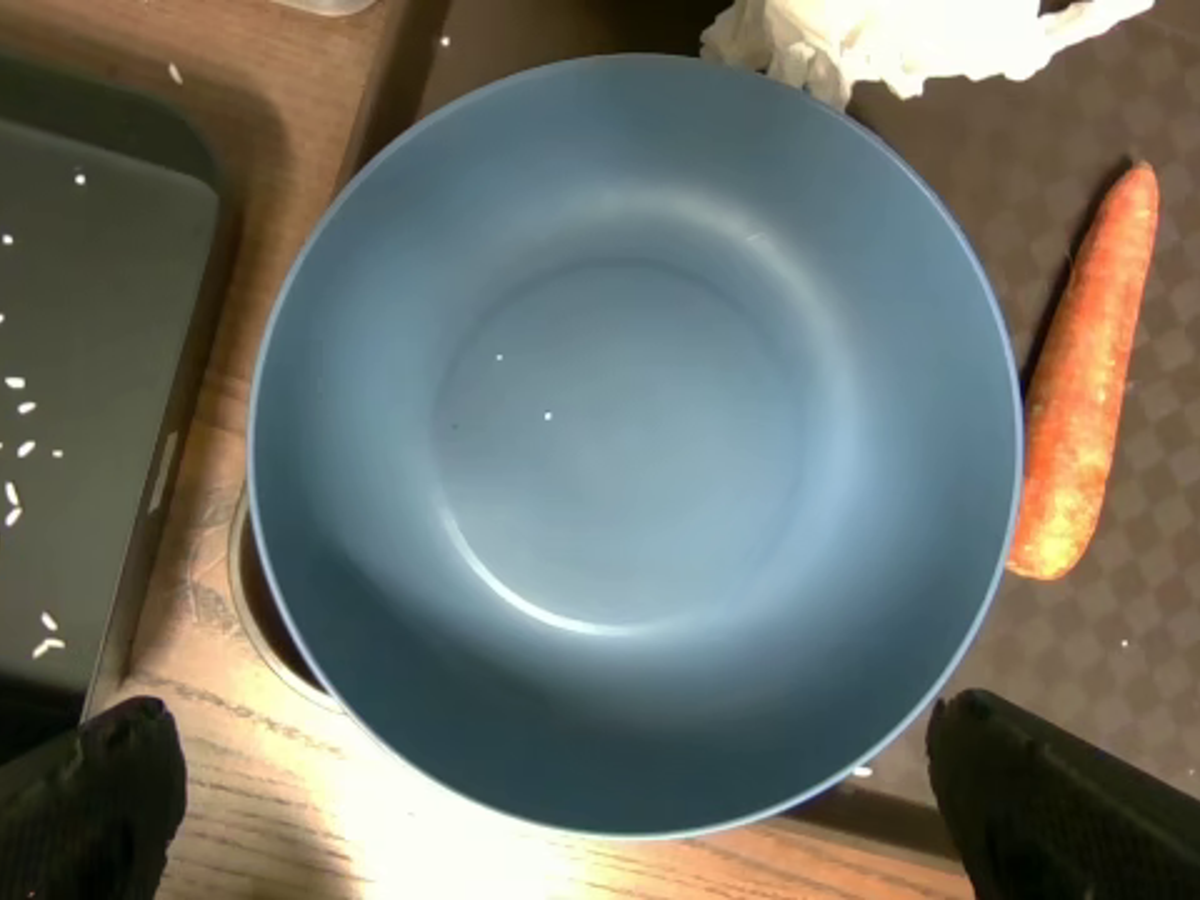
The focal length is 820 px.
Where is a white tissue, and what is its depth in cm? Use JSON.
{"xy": [826, 46], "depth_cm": 23.4}
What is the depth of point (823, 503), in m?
0.25
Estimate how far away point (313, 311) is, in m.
0.20
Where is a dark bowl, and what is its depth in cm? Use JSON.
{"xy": [636, 423], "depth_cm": 25.2}
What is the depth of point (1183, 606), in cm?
27.7
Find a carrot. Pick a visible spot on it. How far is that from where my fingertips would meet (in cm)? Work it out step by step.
Where the fingertips would meet: at (543, 738), depth ≈ 9.5 cm
Carrot: at (1081, 376), depth ≈ 24.4 cm
Ahead = object depth - fingertip depth = 24.4 - 9.5 = 14.9 cm
Right of the fingertips ≈ 16.2 cm
Down from the fingertips ≈ -5.7 cm
Total distance = sqrt(ahead^2 + right^2 + down^2) = sqrt(14.9^2 + 16.2^2 + (-5.7)^2) = 22.7 cm
